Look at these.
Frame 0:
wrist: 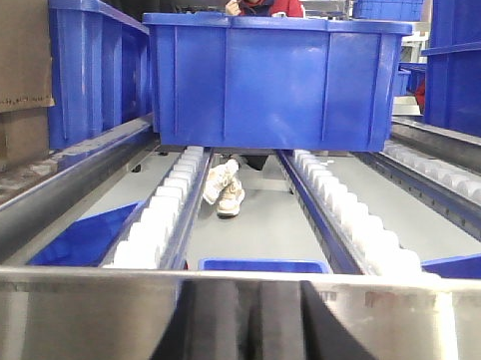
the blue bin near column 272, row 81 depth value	67cm
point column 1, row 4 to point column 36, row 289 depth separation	24cm
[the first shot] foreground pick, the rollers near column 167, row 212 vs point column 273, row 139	the rollers near column 167, row 212
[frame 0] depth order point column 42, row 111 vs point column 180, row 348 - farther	point column 42, row 111
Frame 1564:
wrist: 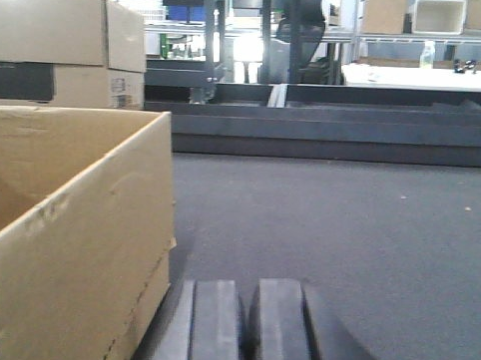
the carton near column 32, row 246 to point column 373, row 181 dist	72cm
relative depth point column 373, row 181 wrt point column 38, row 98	-16cm
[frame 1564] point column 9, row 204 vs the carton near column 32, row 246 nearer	the carton near column 32, row 246
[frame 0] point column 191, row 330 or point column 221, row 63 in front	point column 191, row 330
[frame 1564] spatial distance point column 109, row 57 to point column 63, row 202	79cm
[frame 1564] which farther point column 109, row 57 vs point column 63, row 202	point column 109, row 57
